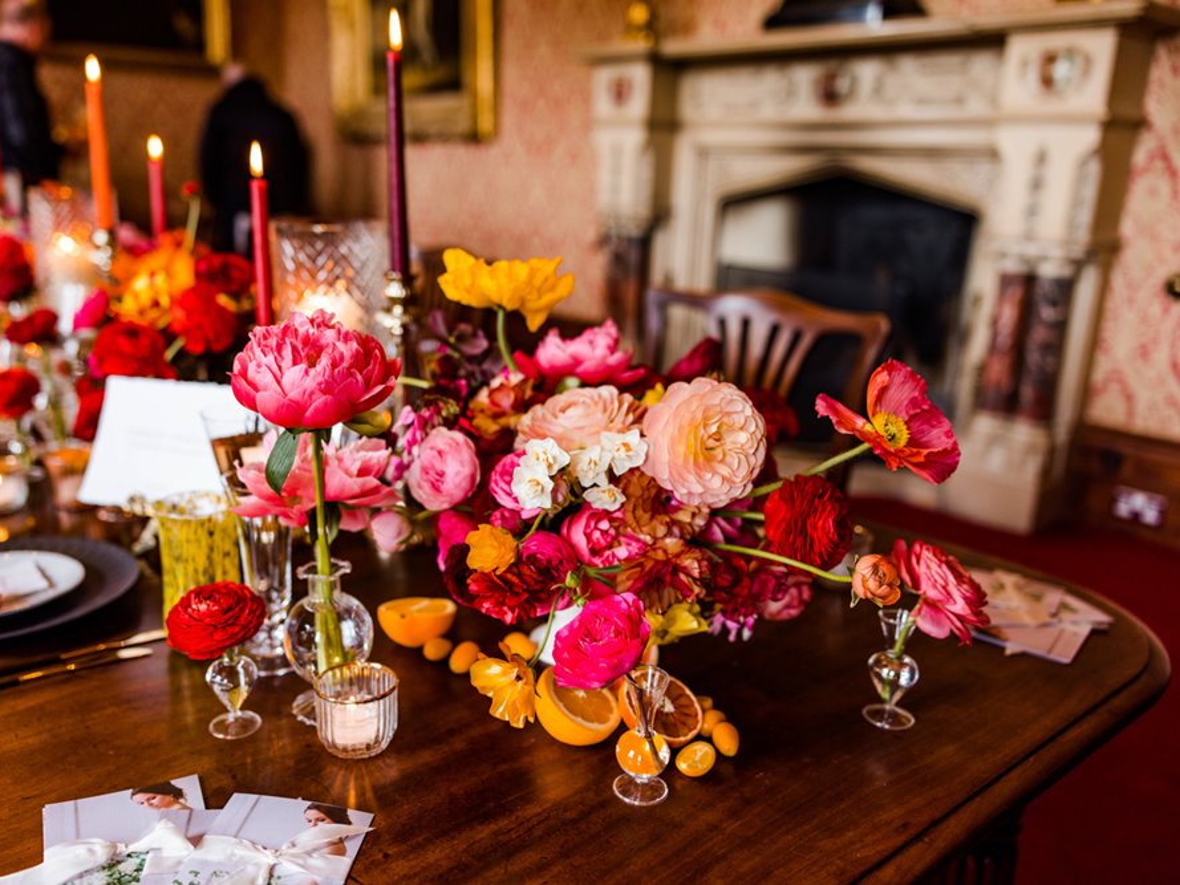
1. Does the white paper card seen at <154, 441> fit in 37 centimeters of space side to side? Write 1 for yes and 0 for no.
1
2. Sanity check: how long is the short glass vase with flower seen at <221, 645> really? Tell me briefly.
I'd put the short glass vase with flower seen at <221, 645> at 10.5 centimeters.
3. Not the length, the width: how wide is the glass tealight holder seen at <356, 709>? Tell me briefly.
My estimate is 5.2 centimeters.
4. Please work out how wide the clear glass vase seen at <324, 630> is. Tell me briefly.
I'd put it at 6.2 centimeters.
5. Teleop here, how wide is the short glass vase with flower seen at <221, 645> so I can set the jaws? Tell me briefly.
I'd say 6.0 centimeters.
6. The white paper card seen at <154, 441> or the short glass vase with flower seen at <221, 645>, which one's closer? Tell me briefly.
The short glass vase with flower, I think.
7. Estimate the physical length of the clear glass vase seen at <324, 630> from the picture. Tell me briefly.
11.8 centimeters.
